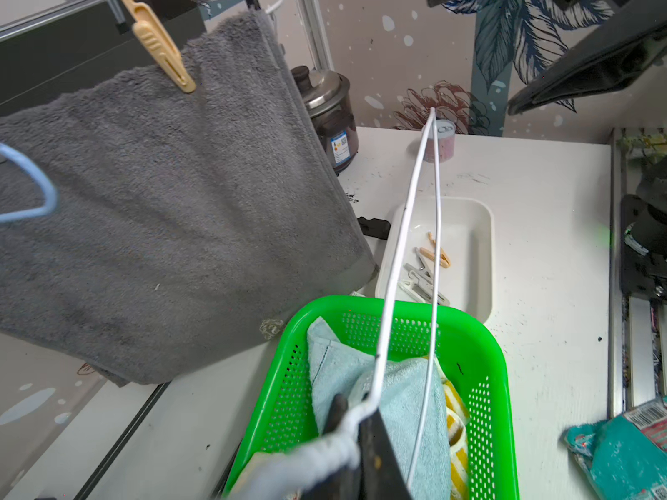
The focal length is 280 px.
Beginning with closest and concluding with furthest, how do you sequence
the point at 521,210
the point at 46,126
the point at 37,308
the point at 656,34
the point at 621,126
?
1. the point at 656,34
2. the point at 46,126
3. the point at 37,308
4. the point at 521,210
5. the point at 621,126

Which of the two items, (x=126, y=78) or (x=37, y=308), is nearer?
(x=126, y=78)

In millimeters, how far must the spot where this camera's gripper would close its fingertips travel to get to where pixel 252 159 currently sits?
255

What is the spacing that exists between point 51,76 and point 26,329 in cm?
30.9

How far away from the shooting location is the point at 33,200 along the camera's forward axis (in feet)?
0.886

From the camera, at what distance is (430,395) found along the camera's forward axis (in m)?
0.299

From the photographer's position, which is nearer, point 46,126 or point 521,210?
point 46,126

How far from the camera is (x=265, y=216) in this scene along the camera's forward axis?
34.0 cm

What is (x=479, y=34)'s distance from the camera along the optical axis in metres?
0.573

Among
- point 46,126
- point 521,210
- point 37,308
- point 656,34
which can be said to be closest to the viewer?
point 656,34

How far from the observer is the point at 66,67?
0.403 m

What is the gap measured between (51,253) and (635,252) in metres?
0.742

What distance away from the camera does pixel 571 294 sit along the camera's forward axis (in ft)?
1.304

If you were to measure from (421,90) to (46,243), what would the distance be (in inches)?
30.99

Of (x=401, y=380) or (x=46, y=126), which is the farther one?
(x=401, y=380)

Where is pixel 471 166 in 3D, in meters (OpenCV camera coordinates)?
(0.318, -0.180, 0.620)

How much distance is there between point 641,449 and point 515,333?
15.4cm

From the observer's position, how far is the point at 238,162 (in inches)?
11.45

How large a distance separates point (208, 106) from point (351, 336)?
1.029ft

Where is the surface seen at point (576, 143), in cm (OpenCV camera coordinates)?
(53.4, -21.9, 57.5)

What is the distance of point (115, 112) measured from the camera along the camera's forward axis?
0.800ft

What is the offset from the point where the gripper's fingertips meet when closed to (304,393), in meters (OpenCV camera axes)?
(-0.044, 0.135, 0.295)

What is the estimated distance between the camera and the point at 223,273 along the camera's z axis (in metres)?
0.384

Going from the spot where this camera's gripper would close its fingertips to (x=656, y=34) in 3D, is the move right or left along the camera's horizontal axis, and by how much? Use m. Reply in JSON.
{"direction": "right", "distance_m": 0.146}

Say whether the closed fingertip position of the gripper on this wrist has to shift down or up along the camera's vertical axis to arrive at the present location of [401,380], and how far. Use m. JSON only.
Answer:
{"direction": "down", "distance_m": 0.085}

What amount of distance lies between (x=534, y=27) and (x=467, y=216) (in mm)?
381

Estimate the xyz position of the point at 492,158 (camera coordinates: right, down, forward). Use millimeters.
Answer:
(367, -197, 616)
